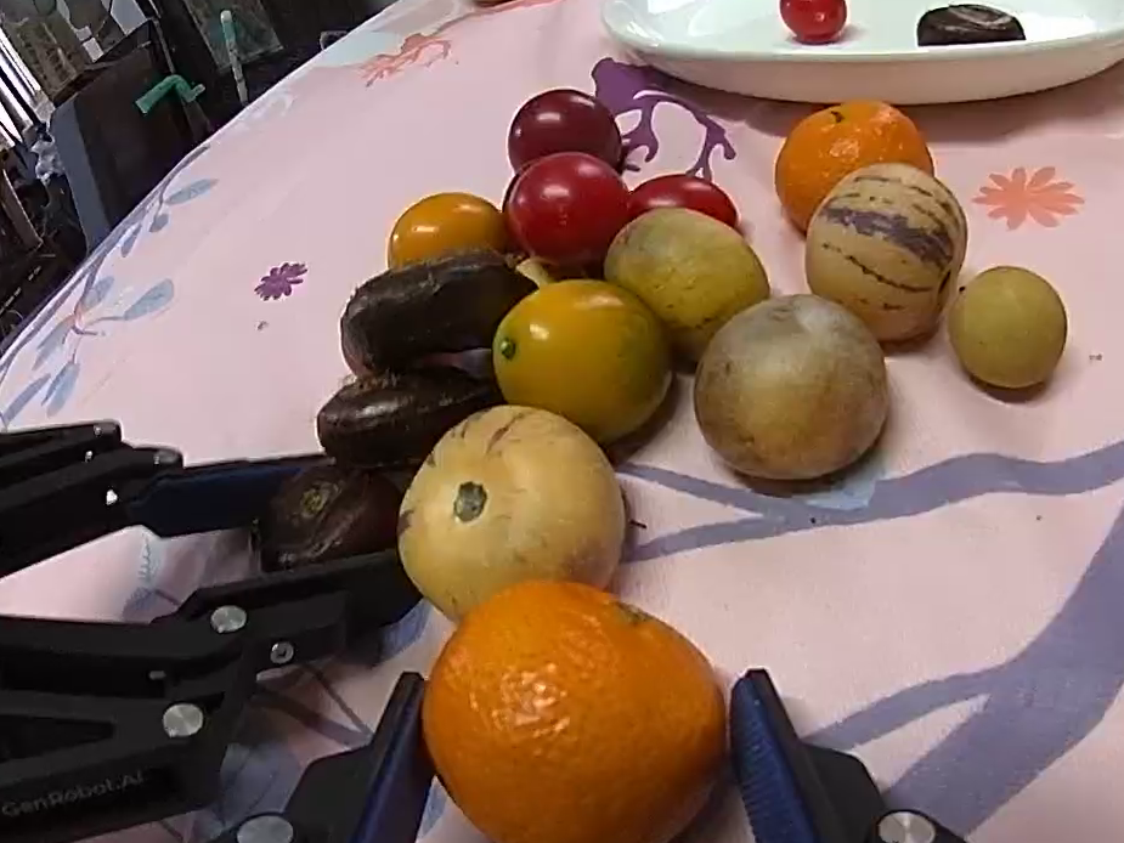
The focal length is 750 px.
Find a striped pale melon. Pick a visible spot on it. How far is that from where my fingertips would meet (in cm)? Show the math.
Where the fingertips would meet: at (596, 708), depth: about 12.9 cm
Striped pale melon: at (512, 510), depth: about 13.3 cm
Forward = object depth - fingertip depth = 13.3 - 12.9 = 0.4 cm
Right of the fingertips: about -1.5 cm
Down from the fingertips: about -3.5 cm
Straight-line distance = sqrt(forward^2 + right^2 + down^2) = sqrt(0.4^2 + (-1.5)^2 + (-3.5)^2) = 3.8 cm
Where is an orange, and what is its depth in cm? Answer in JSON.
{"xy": [575, 724], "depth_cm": 9.1}
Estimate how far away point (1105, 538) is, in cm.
11.9
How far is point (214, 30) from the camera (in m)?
1.313
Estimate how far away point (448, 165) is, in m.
0.306
